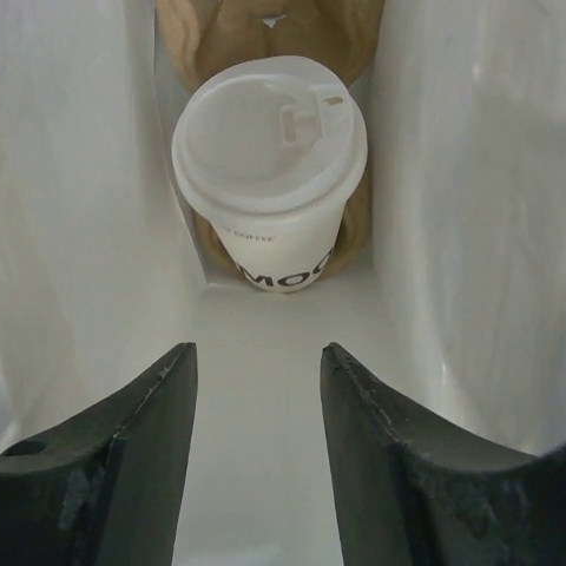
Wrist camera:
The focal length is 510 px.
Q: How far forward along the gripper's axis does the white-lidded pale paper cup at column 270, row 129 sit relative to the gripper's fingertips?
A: 11.6 centimeters.
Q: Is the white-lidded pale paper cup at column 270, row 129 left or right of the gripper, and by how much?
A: 0.5 centimeters to the right.
